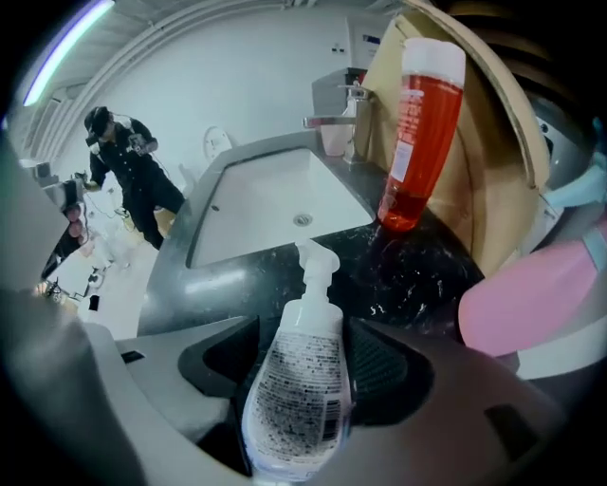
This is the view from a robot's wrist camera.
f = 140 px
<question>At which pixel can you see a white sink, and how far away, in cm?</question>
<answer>column 248, row 211, 28.7 cm</answer>
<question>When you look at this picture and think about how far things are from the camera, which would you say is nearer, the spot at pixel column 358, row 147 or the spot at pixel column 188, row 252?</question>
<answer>The spot at pixel column 188, row 252.</answer>
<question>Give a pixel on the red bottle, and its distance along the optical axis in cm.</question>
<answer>column 411, row 142, 9.8 cm</answer>
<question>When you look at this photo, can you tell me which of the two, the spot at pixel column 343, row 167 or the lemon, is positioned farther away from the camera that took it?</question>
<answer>There isn't a lemon in this view.</answer>
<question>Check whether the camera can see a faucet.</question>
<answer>Yes.</answer>
